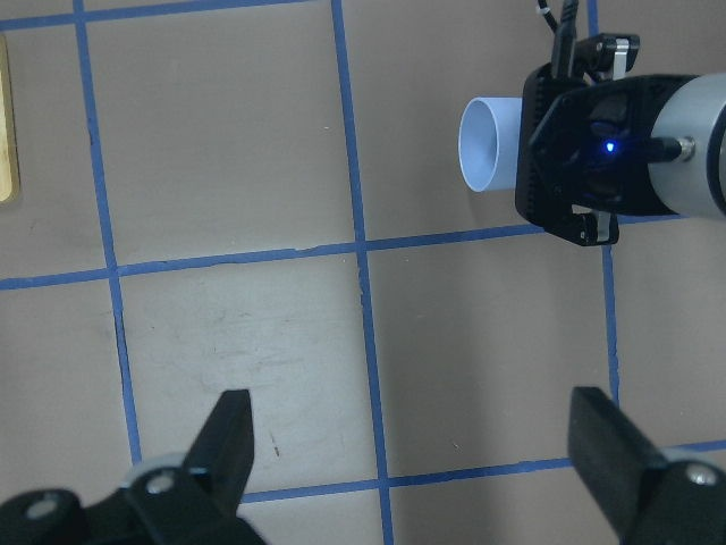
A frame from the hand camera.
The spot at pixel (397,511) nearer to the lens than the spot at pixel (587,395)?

No.

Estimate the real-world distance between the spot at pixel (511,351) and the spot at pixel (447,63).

28.5 cm.

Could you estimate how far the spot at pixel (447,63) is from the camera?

50.2 cm.

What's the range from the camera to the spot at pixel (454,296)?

52.0 cm.

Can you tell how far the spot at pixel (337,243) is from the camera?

51.3 cm.

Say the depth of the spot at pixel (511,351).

52.6 cm.

